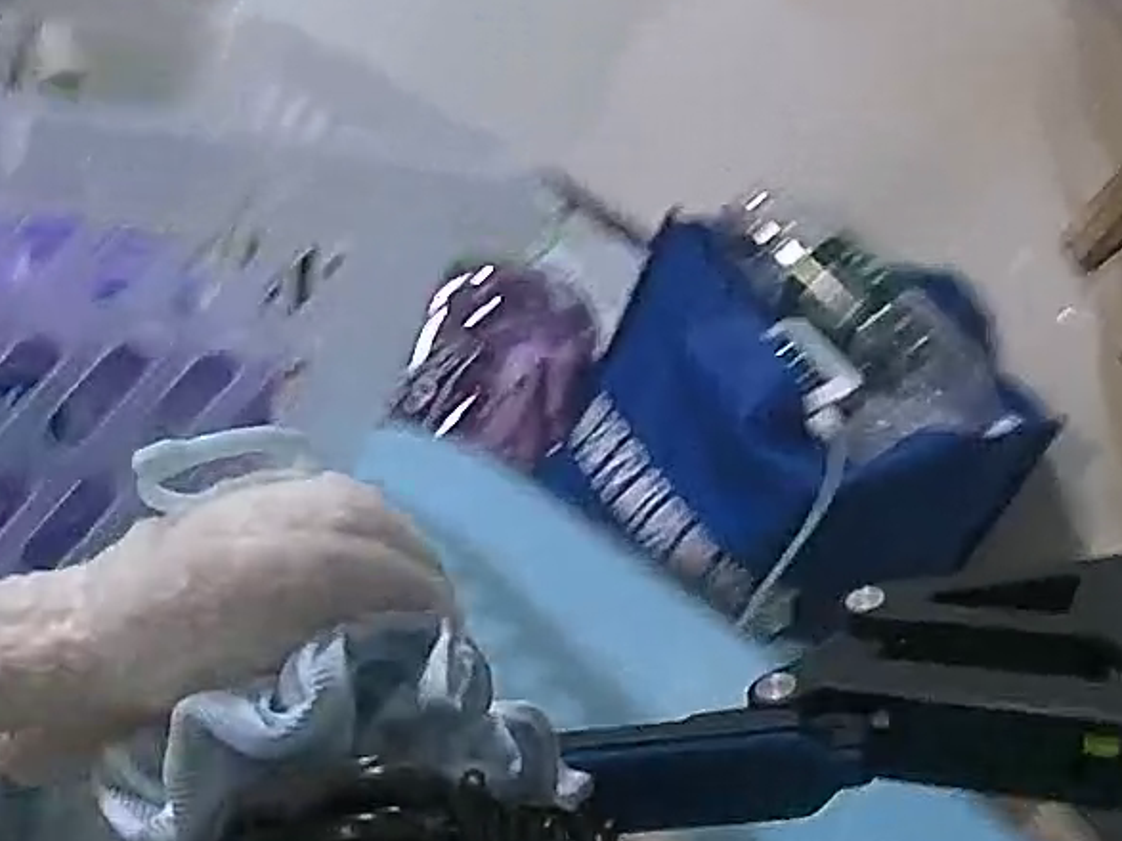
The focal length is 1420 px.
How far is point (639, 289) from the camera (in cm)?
82.9
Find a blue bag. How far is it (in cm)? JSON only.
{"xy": [696, 450], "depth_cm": 76.5}
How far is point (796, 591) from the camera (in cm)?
71.5
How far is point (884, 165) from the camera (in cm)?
81.7
